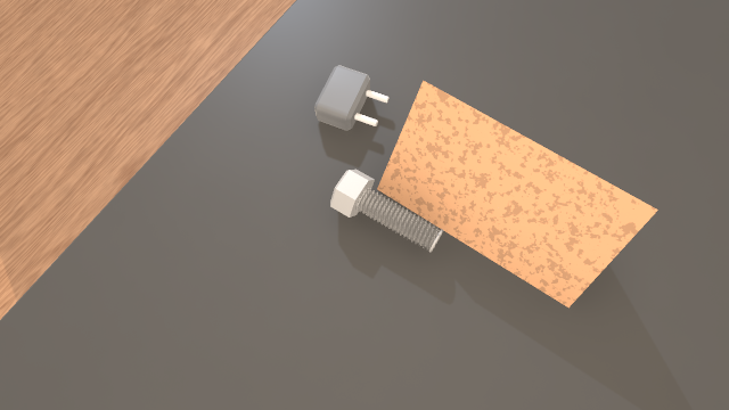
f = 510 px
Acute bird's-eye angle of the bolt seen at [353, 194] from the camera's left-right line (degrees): 32
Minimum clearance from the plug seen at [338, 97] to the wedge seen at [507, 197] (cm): 2.3
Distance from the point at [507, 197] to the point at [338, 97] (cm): 12.2
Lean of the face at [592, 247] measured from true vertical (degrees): 33
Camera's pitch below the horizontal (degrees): 69
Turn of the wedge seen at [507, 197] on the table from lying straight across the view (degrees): 34
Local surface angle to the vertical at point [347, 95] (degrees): 90
